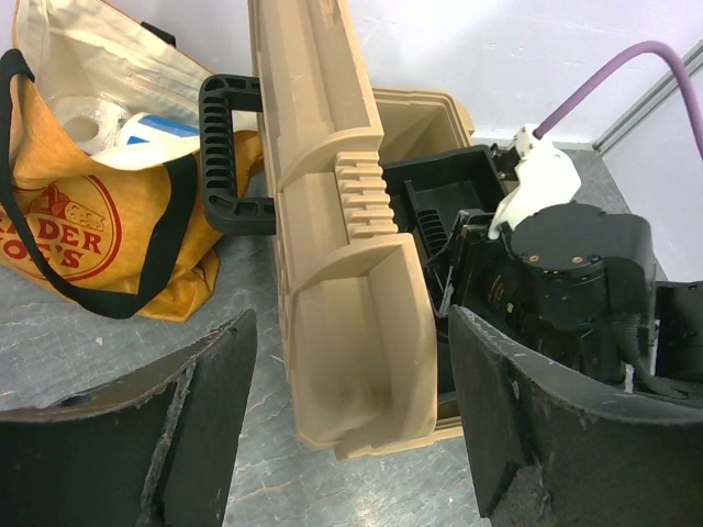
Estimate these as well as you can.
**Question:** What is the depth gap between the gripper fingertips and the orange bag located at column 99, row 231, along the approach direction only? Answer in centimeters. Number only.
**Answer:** 23.1

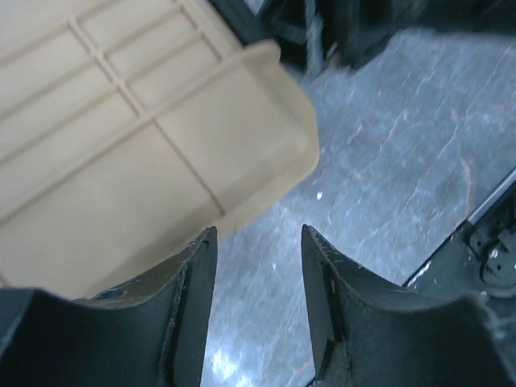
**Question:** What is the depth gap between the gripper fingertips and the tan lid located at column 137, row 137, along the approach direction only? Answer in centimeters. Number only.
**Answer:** 2.8

